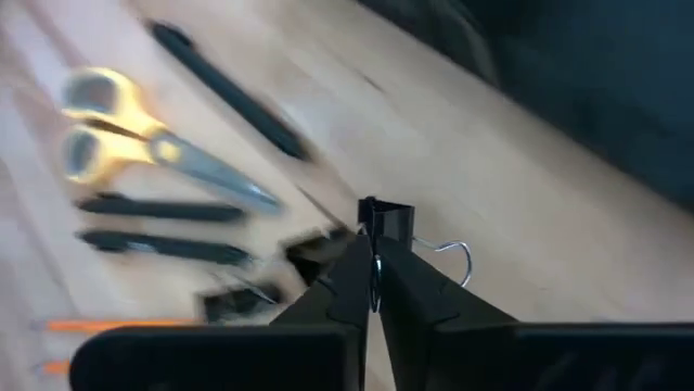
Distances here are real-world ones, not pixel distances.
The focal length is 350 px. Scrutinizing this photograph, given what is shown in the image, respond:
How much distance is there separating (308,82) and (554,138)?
103 mm

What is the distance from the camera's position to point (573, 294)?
0.363 ft

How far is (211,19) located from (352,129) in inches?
4.46

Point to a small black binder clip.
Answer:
(387,221)

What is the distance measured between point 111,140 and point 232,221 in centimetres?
10.9

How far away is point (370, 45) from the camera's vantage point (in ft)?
0.488

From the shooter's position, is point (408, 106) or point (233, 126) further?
point (233, 126)

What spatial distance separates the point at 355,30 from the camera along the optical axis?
15.3 centimetres

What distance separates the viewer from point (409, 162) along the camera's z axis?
13.8cm

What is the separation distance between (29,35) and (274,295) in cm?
33.1

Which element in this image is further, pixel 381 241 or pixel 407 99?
pixel 407 99

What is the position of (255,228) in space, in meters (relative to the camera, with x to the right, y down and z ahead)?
(-0.044, 0.016, 0.171)

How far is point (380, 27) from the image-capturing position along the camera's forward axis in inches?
5.81

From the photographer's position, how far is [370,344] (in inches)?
5.53

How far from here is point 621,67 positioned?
0.349 feet

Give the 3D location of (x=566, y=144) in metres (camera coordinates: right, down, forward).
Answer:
(0.072, -0.016, 0.114)

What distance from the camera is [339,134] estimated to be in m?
0.153

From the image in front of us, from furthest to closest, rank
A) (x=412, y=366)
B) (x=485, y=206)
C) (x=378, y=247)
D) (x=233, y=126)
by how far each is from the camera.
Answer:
(x=233, y=126) → (x=485, y=206) → (x=378, y=247) → (x=412, y=366)
